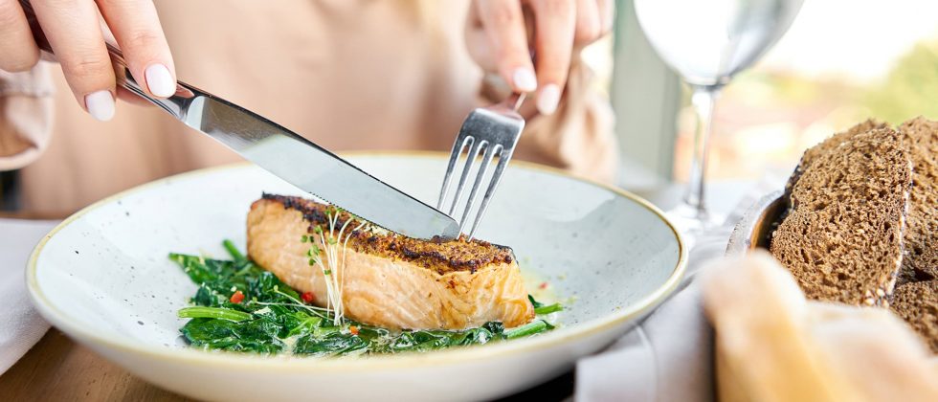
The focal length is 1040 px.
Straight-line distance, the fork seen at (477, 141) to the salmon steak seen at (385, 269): 9 cm.
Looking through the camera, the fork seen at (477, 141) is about 51 cm away.
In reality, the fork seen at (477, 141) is 3 cm wide.
